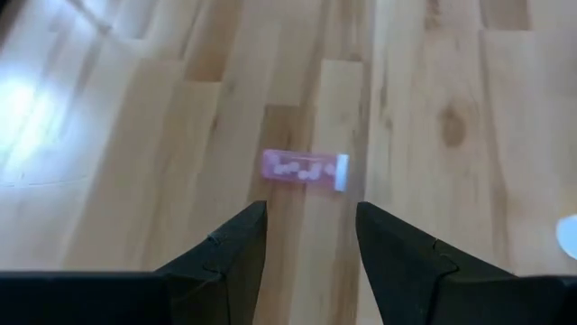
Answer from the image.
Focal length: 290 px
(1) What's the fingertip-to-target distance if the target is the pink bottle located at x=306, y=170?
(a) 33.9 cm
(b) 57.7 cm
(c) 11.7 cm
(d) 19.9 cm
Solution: (c) 11.7 cm
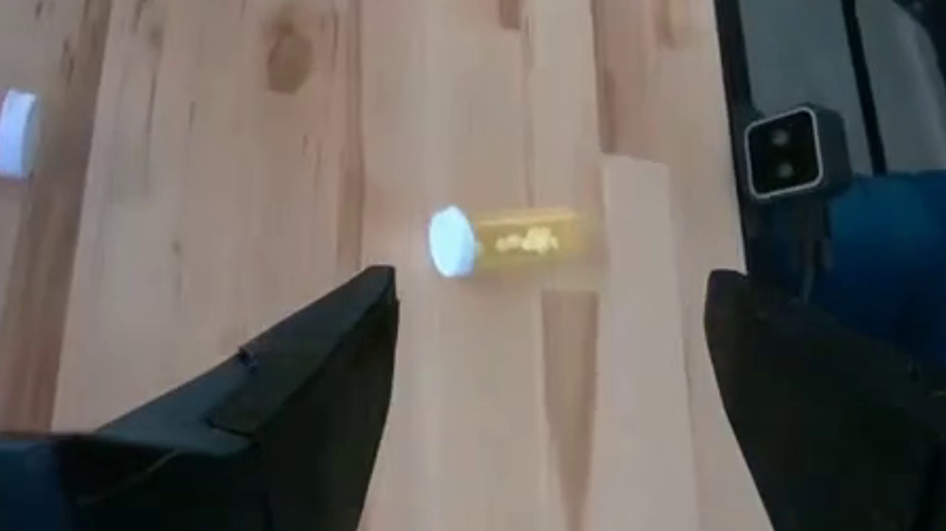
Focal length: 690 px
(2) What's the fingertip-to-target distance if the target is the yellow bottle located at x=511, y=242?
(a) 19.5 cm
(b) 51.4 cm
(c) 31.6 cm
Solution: (a) 19.5 cm
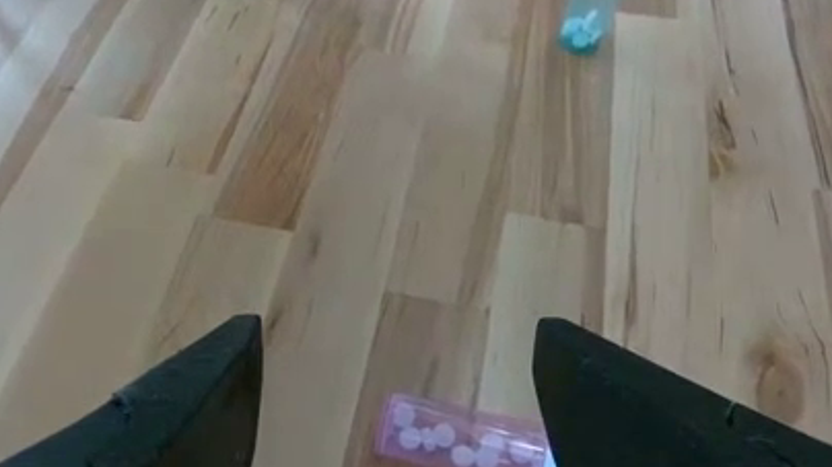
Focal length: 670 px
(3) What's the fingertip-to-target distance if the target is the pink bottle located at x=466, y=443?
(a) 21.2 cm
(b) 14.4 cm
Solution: (b) 14.4 cm
